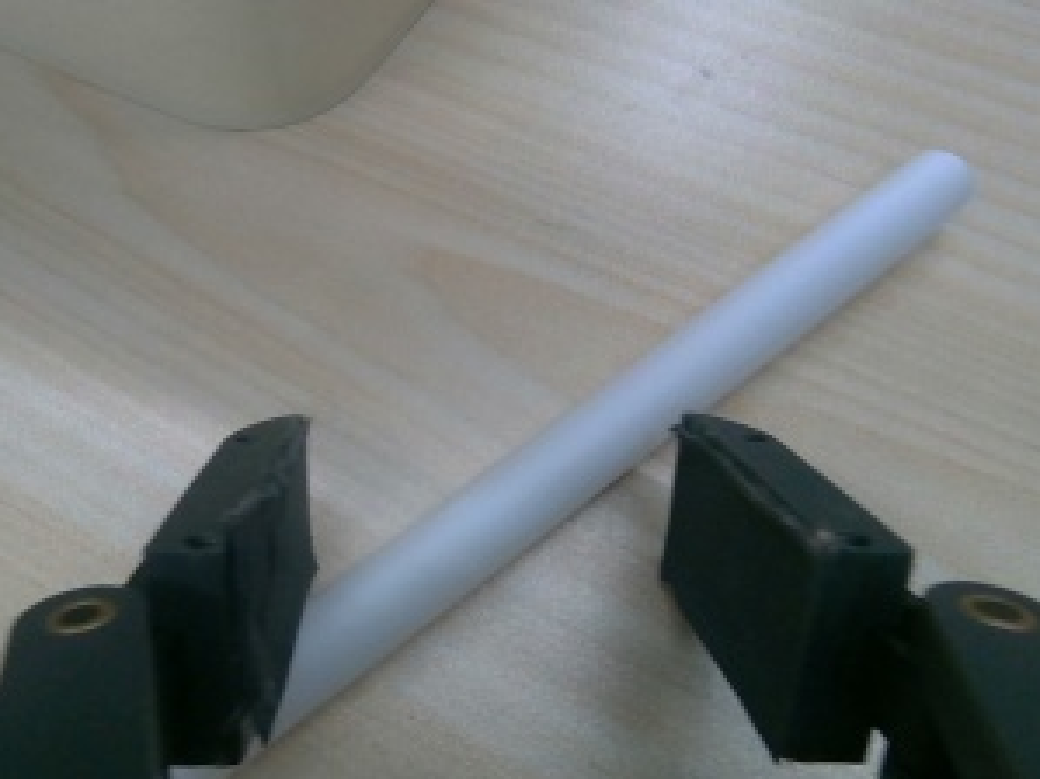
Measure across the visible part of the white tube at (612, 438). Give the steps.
Actual span ≈ 1.2 cm
Edges: (587, 405), (635, 469)
Span in pixels = √((635 − 587)² + (469 − 405)²) = 80 px
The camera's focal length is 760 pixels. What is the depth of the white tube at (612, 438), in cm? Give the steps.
Distance = focal length × actual span ÷ span in pixels = 760 × 1.2 ÷ 80 = 11.4 cm
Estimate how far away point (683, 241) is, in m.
0.132
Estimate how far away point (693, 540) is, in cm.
8.5
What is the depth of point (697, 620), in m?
0.095
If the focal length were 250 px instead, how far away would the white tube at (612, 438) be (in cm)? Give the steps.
Distance = focal length × actual span ÷ span in pixels = 250 × 1.2 ÷ 80 = 3.8 cm
